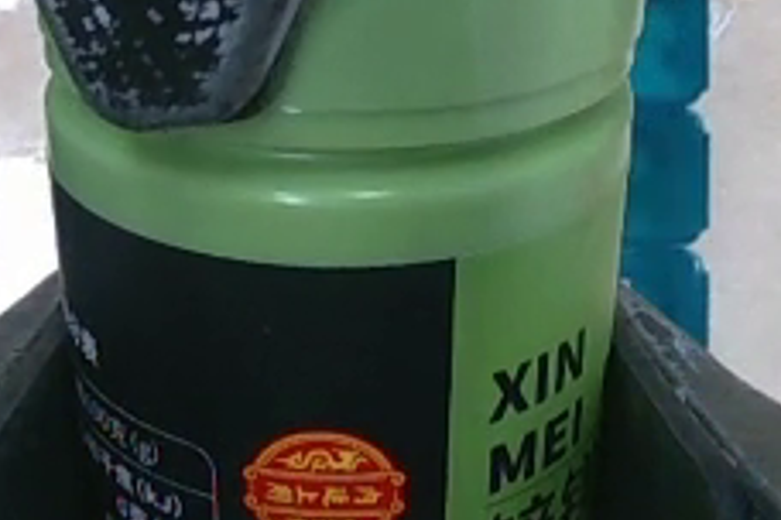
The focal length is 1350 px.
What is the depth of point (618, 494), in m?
0.120
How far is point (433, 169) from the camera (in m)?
0.095
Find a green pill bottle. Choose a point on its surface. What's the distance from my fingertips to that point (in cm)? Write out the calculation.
Where the fingertips would meet: pixel (343, 302), depth: about 14.9 cm
Green pill bottle: pixel (340, 299), depth: about 9.6 cm
Ahead = object depth - fingertip depth = 9.6 - 14.9 = -5.3 cm
Right of the fingertips: about 0.0 cm
Down from the fingertips: about -0.7 cm
Straight-line distance = sqrt(ahead^2 + right^2 + down^2) = sqrt((-5.3)^2 + 0.0^2 + (-0.7)^2) = 5.3 cm
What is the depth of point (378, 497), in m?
0.103
